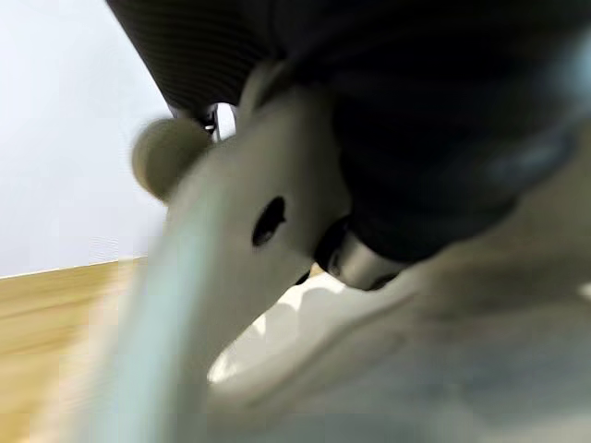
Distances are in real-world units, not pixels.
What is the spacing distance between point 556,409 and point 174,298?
11.7 cm

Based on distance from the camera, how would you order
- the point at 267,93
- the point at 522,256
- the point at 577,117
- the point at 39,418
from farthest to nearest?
the point at 39,418 > the point at 522,256 > the point at 267,93 > the point at 577,117

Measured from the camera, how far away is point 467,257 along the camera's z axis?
10.1cm

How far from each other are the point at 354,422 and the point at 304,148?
79mm

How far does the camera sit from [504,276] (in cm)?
9.5

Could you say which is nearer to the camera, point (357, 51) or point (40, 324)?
point (357, 51)

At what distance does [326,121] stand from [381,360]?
8.4cm

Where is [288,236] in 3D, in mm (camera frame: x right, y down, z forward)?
(-4, -1, 73)

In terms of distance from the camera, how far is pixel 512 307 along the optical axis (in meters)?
0.10

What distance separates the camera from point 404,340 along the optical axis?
10.6cm

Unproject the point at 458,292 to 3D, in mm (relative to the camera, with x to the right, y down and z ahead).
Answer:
(56, 19, 105)

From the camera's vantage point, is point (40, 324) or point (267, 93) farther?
point (40, 324)

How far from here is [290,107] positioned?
58 millimetres

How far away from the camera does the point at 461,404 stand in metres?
0.08

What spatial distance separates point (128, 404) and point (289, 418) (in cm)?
5.3

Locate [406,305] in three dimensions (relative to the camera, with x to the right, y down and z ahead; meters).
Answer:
(0.043, 0.028, 0.120)

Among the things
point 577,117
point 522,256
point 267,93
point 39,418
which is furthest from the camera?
point 39,418

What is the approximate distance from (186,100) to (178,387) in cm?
7.6

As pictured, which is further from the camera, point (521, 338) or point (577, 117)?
point (521, 338)

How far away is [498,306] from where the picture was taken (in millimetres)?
100

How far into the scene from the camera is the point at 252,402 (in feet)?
0.36

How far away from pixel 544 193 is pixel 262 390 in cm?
11.3

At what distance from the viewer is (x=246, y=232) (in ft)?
0.20
